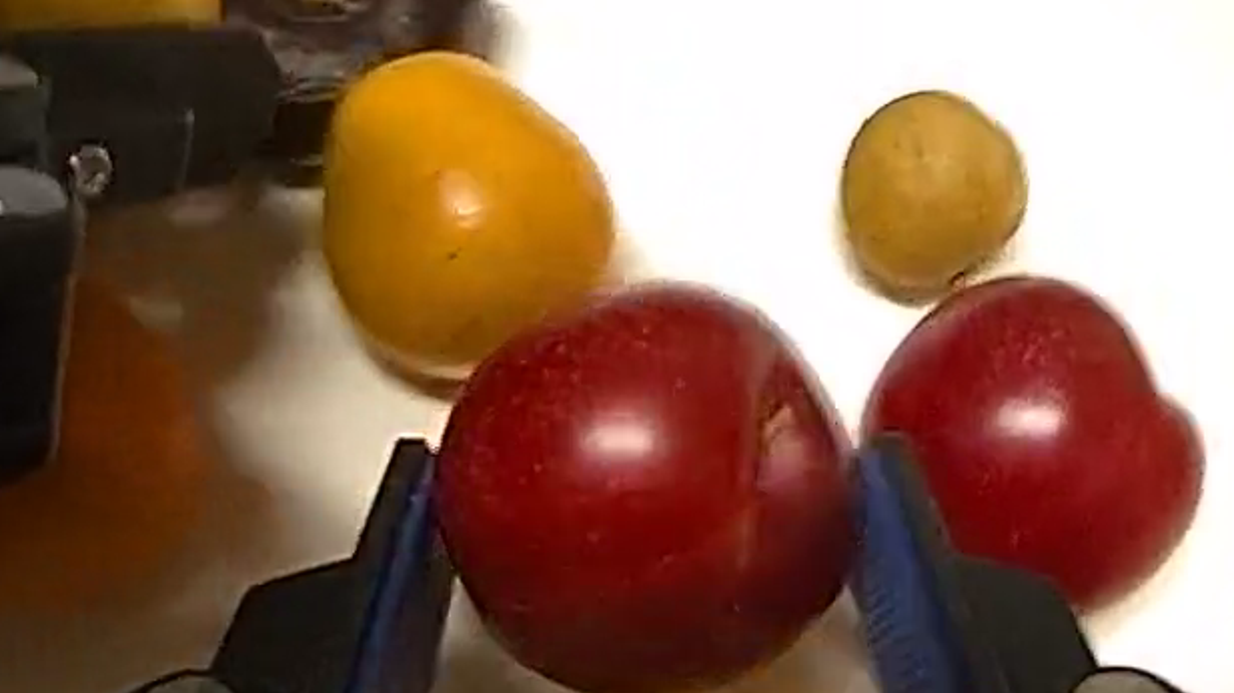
Can I get the width of the glossy red plum at (x=648, y=489)? Roughly is fine.
=> About 4 cm
Estimate the distance from the camera to the glossy red plum at (x=648, y=489). Roughly is fine.
=> About 10 cm
